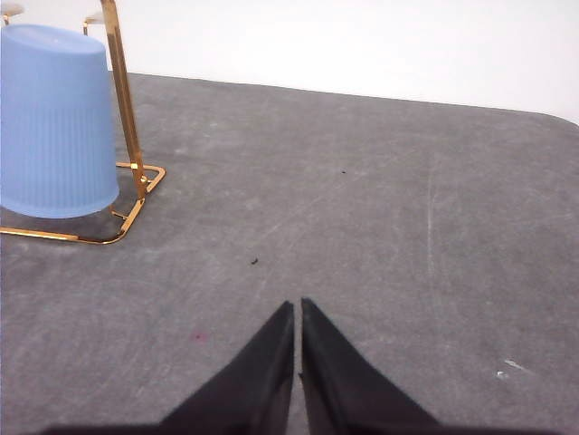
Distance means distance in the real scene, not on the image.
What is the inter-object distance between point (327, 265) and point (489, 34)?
512 millimetres

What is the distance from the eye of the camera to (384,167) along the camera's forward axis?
1.551 feet

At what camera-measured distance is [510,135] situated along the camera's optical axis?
0.588 m

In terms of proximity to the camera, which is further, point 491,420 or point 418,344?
point 418,344

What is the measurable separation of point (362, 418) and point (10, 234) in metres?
0.345

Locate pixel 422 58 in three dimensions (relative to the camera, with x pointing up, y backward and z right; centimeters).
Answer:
(25.0, -65.1, 19.8)

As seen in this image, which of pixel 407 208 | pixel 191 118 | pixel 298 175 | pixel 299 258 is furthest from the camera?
pixel 191 118

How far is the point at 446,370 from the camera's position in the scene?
247 mm

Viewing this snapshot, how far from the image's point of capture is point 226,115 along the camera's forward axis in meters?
0.571

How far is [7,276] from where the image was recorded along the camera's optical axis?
283mm

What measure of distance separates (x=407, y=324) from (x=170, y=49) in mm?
605

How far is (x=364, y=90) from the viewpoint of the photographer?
0.686m

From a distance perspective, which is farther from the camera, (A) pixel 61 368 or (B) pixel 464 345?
(B) pixel 464 345

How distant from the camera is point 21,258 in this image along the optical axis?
0.299 metres

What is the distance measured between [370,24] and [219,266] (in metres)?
0.495

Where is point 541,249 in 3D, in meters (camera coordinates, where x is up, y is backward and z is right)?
(-0.029, -0.358, 0.213)

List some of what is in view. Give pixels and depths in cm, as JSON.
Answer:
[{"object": "rack", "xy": [128, 119], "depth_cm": 32.4}]

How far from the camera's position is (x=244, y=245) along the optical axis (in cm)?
33.2
